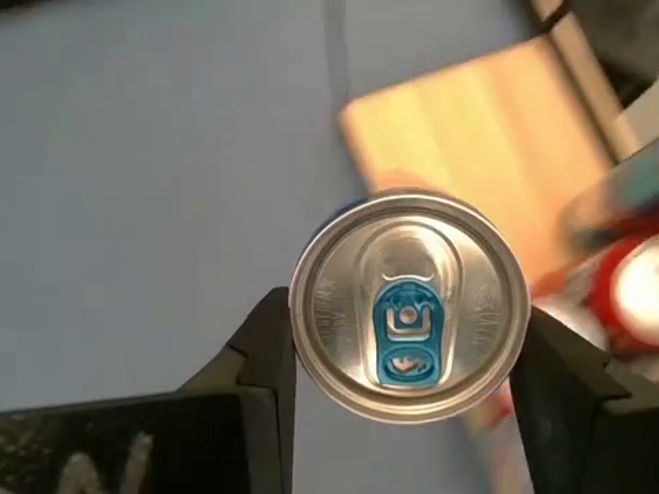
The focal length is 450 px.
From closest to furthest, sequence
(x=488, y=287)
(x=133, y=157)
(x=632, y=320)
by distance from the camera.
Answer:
(x=488, y=287) < (x=632, y=320) < (x=133, y=157)

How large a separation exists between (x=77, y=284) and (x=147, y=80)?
0.228 meters

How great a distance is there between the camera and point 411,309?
0.089m

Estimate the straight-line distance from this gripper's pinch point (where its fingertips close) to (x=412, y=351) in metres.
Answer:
0.018

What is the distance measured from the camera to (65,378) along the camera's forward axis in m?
0.422

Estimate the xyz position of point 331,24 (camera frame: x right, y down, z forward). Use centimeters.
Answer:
(0.3, -25.2, 50.7)

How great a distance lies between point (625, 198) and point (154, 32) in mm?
505

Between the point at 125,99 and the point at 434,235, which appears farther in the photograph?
the point at 125,99

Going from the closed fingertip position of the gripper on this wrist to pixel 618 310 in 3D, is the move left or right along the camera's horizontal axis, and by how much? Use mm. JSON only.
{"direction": "right", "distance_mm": 138}

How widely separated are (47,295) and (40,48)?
10.96 inches

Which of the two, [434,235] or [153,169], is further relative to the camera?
[153,169]

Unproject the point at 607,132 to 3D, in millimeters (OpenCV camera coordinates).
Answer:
(268, -111, 406)

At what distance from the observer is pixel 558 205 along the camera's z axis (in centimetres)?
38.9

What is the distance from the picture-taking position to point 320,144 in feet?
1.548

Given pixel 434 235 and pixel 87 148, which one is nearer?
pixel 434 235

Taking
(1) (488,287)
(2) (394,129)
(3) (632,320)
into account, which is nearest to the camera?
(1) (488,287)

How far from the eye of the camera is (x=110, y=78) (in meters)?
0.504

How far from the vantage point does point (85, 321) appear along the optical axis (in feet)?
1.426

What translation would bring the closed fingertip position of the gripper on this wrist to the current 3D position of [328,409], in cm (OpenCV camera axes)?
(-2.0, 12.6, 29.0)

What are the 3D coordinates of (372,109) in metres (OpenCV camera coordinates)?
(0.042, -0.132, 0.426)

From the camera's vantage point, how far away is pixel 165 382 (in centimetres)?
41.4

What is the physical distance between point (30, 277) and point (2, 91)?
0.693ft

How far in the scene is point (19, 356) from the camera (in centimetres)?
43.0

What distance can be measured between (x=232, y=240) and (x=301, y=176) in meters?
0.095

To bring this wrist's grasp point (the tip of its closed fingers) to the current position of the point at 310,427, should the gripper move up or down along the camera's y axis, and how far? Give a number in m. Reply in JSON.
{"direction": "down", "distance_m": 0.140}

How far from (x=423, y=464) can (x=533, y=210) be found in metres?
0.245

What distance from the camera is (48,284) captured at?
0.447 m
